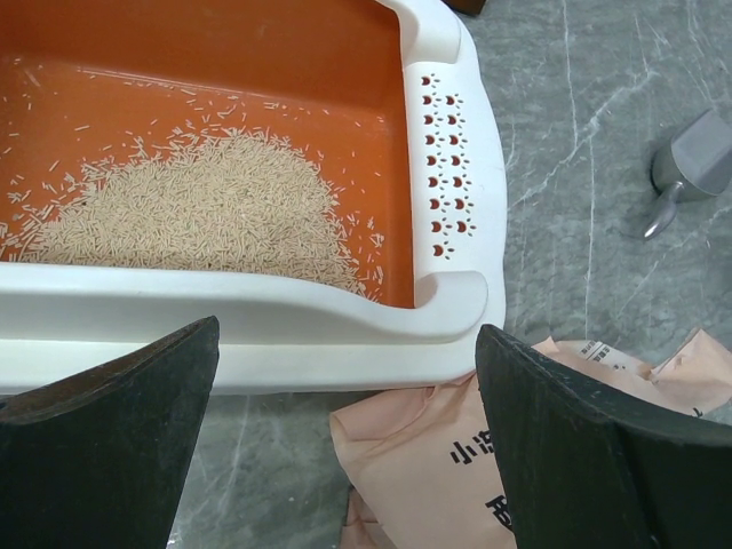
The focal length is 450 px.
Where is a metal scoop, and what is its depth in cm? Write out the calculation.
Location: (692, 166)
Edges: (661, 149), (699, 199)
Span in pixels = sqrt((699 - 661)^2 + (199 - 149)^2) = 63 px
Physical span: about 6.5 cm
Depth = focal length * physical span / span in pixels = 450 * 6.5 / 63 = 46.4 cm
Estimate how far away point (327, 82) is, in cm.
37.9
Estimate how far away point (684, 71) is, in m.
0.57
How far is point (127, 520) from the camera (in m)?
0.09
